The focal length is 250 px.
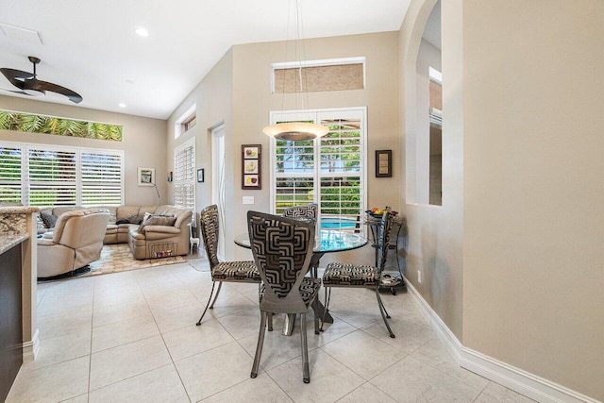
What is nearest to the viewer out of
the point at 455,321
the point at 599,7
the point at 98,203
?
the point at 599,7

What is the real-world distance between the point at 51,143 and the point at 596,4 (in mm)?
8506

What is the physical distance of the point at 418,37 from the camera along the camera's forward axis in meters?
2.82

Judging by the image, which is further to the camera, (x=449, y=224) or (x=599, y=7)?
(x=449, y=224)

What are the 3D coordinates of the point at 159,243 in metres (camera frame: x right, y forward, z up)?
(-2.58, 4.56, -0.75)

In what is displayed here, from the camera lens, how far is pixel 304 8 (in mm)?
2902

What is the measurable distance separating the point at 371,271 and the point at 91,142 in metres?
7.38

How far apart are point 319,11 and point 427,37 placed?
1.56 m

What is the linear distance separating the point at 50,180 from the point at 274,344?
273 inches

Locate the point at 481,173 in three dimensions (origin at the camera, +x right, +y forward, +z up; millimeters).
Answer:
(1162, 1633, 183)

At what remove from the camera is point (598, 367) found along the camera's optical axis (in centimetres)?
123

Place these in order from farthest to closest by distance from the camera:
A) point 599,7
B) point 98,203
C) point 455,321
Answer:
point 98,203
point 455,321
point 599,7

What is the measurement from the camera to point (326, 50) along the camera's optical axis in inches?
136

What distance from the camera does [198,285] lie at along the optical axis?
325 centimetres

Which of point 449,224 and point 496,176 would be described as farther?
point 449,224

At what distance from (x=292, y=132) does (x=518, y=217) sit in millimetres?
1827

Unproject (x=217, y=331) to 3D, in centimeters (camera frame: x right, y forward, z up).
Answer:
(-72, 214, -110)

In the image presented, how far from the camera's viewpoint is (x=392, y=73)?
330 centimetres

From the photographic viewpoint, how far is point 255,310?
8.24 feet

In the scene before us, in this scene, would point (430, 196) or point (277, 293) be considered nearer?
point (277, 293)

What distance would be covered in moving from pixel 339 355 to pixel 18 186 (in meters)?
7.52

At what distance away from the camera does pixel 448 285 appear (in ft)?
6.41

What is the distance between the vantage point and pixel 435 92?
387 cm
